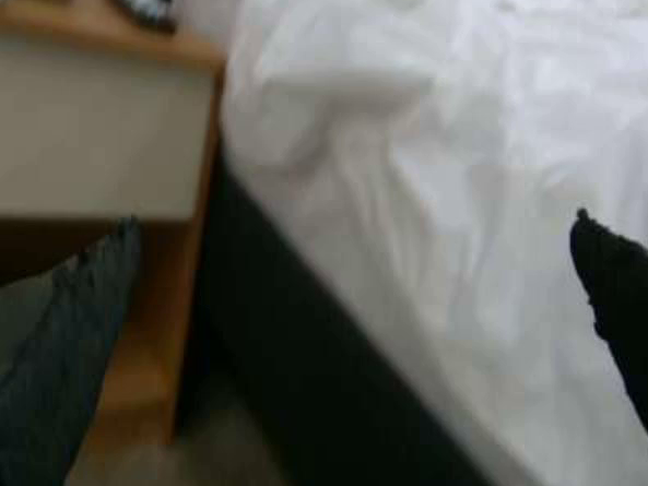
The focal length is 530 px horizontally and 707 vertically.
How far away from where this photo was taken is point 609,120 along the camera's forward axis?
34.8cm

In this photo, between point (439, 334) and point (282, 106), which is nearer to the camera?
point (439, 334)

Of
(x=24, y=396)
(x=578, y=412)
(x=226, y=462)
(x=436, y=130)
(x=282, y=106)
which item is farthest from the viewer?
(x=226, y=462)

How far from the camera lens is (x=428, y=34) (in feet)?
1.49

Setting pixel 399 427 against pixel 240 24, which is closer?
pixel 399 427

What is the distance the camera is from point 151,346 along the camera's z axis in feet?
2.55

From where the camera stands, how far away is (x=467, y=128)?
37.6cm

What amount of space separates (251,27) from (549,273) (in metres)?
0.36

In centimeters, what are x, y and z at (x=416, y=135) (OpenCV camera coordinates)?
(6.9, -5.9, 39.5)

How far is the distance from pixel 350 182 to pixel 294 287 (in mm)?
130

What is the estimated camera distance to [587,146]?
1.107 feet

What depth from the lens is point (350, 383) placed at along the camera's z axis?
0.47m

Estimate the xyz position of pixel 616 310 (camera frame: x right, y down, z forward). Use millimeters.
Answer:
(58, 10, 106)

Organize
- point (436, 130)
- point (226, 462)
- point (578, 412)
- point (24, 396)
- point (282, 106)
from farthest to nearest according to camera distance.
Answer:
point (226, 462) > point (282, 106) > point (436, 130) > point (578, 412) > point (24, 396)

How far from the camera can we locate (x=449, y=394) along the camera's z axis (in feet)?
1.13

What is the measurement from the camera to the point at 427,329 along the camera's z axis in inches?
13.85

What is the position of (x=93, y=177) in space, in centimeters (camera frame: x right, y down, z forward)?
(-24.1, -5.1, 55.1)

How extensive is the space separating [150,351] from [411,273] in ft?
1.72

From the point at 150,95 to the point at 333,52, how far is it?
212 millimetres

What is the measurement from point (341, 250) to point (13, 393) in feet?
1.22

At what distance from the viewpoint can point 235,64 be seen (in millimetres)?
561

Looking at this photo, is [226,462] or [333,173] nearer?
[333,173]

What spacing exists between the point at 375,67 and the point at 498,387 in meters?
0.20
